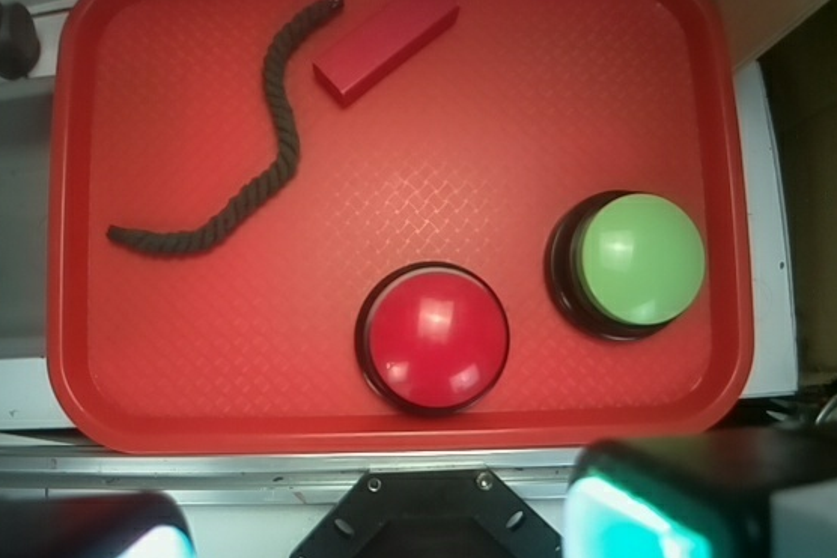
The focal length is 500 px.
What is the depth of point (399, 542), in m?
0.238
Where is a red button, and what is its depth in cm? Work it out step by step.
Position in the image: (431, 336)
Edge pixels: (372, 383), (493, 293)
Span in pixels = √((493 − 372)² + (383 − 293)²) = 151 px
True span ≈ 8.3 cm
Depth = focal length × true span / span in pixels = 500 × 8.3 / 151 = 27.5 cm
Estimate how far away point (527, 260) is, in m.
0.296
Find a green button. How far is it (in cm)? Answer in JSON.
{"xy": [637, 257], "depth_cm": 26.2}
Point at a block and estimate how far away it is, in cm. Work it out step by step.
Position in the image: (384, 39)
Edge pixels: (369, 17), (404, 62)
Span in pixels = √((404 − 369)² + (62 − 17)²) = 57 px
True span ≈ 3.4 cm
Depth = focal length × true span / span in pixels = 500 × 3.4 / 57 = 29.8 cm
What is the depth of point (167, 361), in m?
0.291
